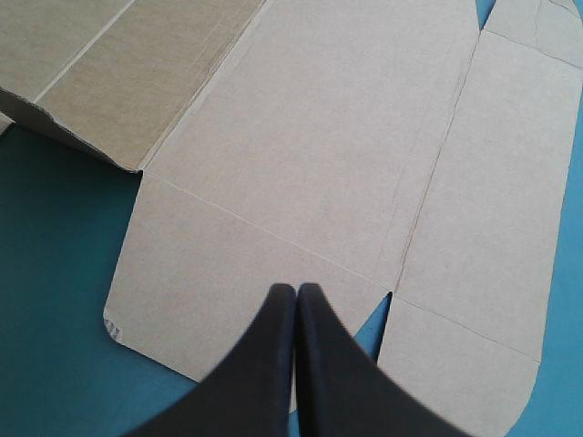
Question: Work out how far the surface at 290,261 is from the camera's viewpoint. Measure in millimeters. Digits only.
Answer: 295

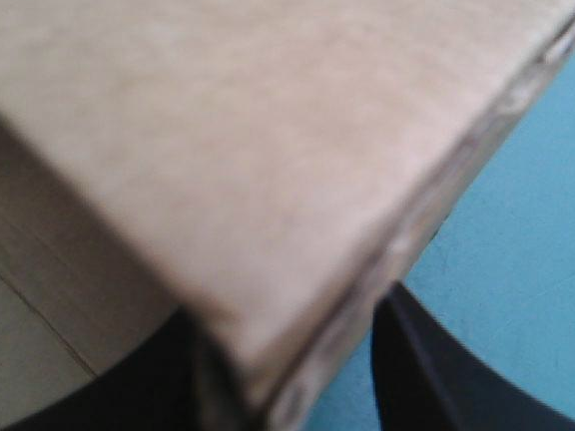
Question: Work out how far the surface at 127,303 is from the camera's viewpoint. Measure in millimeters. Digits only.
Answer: 232

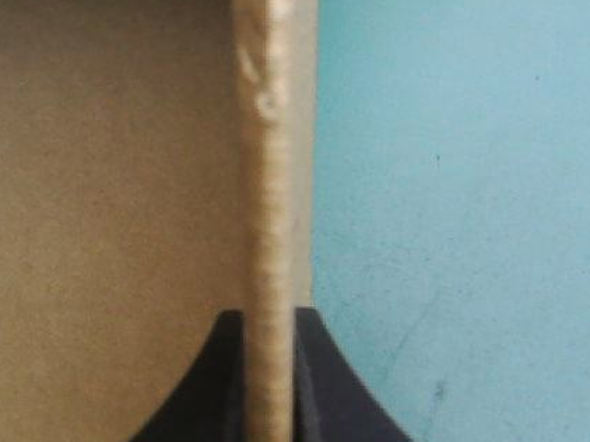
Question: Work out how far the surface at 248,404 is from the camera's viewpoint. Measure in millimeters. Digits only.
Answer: 88

